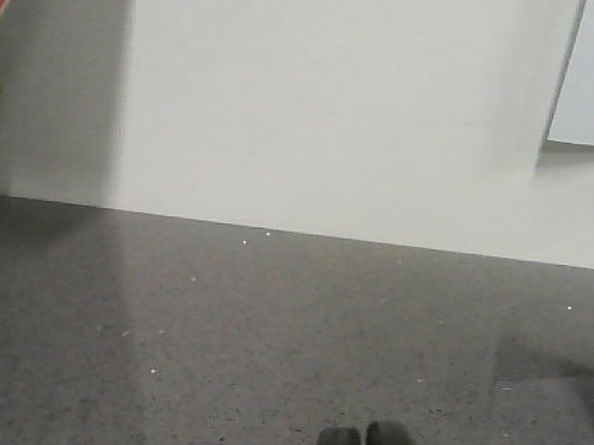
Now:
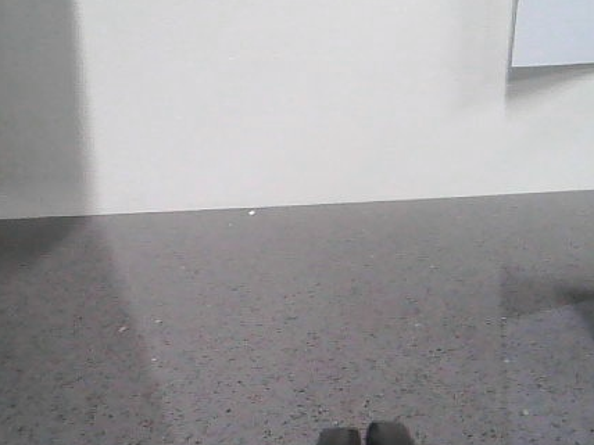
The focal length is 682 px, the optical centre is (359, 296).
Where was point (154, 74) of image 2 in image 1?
[198, 83]
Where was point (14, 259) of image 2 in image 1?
[25, 240]
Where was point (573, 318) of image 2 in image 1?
[575, 401]
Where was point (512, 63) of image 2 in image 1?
[549, 135]
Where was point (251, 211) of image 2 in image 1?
[268, 232]
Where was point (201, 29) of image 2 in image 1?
[252, 49]
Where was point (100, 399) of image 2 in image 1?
[94, 404]
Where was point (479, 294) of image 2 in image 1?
[484, 360]
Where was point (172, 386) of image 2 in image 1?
[169, 402]
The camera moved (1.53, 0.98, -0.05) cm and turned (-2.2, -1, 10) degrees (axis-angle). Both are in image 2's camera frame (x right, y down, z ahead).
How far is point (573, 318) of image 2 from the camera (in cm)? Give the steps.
Same point in image 1: (575, 401)
Lens distortion: small
Without the rotation = (575, 401) rotated by (2.2, 1, -10) degrees = (600, 335)
Parallax in x = 600 - 573 = 27 px
Pixels from centre = 600 - 359 = 241 px
Depth = (focal length · move right - pixels from centre · move ahead) / parallax = (682 · 1.53 - 241 · (-0.05)) / 27 = (1043.46 - (-12.05)) / 27 = 1055.51 / 27 = 39.1 cm
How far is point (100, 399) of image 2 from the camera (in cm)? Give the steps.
Same point in image 1: (94, 404)
Lens distortion: small
Without the rotation = (94, 404) rotated by (2.2, 1, -10) degrees = (129, 420)
Parallax in x = 129 - 100 = 29 px
Pixels from centre = 129 - 359 = -230 px
Depth = (focal length · move right - pixels from centre · move ahead) / parallax = (682 · 1.53 - (-230) · (-0.05)) / 29 = (1043.46 - 11.5) / 29 = 1031.96 / 29 = 35.6 cm
